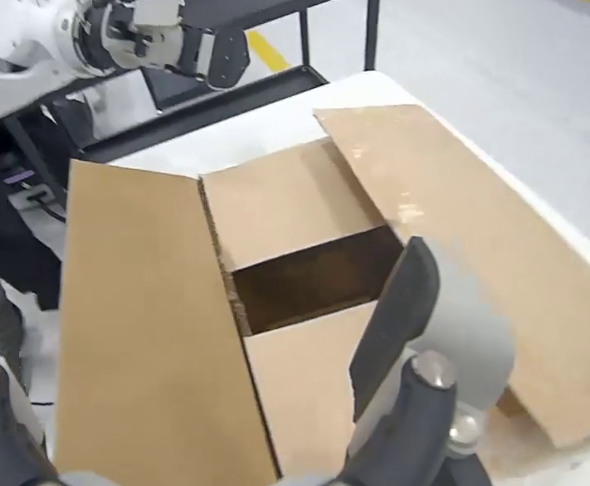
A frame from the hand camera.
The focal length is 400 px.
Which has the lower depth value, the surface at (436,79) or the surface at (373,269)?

The surface at (373,269), by the look of it.

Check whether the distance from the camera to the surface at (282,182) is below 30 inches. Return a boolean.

true

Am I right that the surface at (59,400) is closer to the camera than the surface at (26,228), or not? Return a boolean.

true

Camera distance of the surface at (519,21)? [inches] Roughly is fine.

That's 78 inches.

